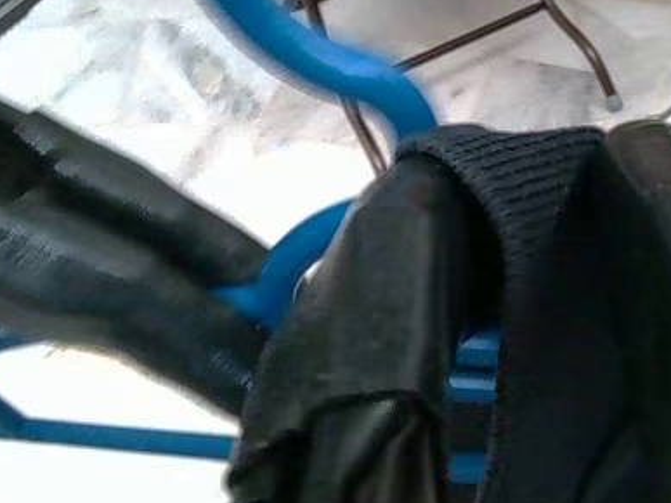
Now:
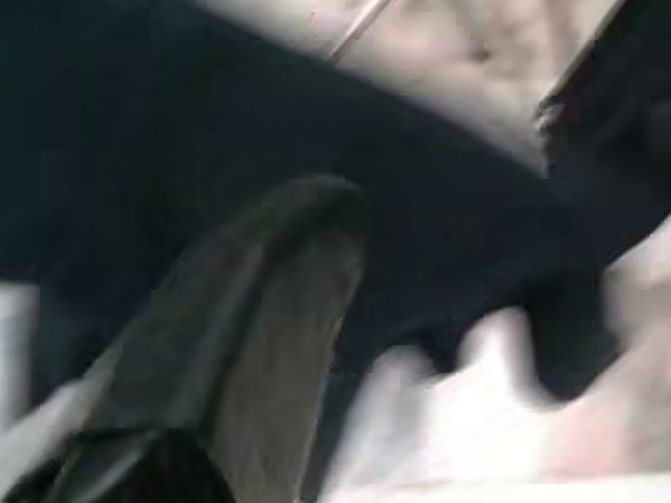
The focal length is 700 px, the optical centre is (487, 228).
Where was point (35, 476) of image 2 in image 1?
on the gripper
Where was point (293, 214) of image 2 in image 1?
on the gripper
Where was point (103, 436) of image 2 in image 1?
on the gripper
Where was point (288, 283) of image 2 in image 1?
on the gripper
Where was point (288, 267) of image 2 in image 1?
on the gripper
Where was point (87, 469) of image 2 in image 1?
on the gripper
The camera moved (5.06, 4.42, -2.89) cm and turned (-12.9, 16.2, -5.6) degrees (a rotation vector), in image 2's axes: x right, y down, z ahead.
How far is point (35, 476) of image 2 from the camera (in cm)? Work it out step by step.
Same point in image 1: it moves with the camera, so can't triangulate
Depth ≈ 6.7 cm
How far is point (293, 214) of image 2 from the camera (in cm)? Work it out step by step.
Same point in image 1: it moves with the camera, so can't triangulate
Depth ≈ 8.0 cm
